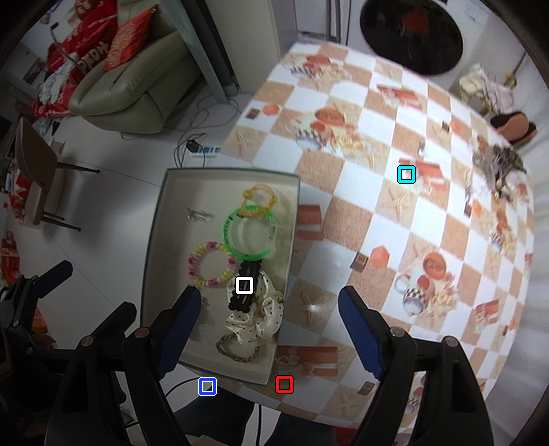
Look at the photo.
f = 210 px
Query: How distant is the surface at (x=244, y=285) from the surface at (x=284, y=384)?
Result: 16.9 centimeters.
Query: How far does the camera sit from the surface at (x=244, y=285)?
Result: 26.8 centimeters.
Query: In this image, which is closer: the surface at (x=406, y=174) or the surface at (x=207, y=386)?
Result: The surface at (x=406, y=174).
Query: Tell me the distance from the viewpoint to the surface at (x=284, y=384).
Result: 26.1 centimeters.
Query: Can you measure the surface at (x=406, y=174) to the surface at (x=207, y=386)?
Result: 114.1 centimeters.
